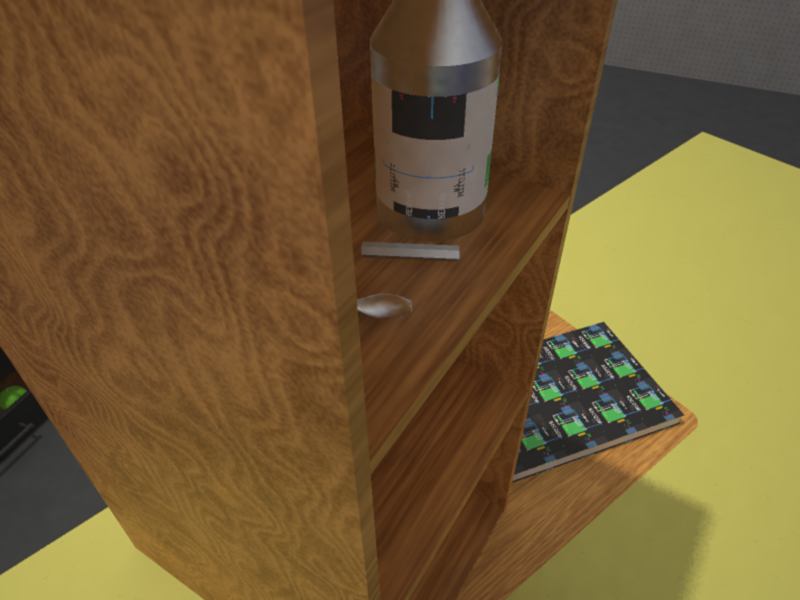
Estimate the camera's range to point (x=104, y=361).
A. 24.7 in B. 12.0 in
B

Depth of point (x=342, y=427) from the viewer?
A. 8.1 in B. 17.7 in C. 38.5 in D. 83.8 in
A

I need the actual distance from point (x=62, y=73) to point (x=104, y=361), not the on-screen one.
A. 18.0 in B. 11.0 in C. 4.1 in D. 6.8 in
D

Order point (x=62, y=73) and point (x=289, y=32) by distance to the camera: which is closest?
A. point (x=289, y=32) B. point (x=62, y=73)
A

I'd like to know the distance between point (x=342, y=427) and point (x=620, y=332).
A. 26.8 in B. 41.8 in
A

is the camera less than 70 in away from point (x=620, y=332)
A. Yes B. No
A

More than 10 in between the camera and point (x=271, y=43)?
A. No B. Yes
A

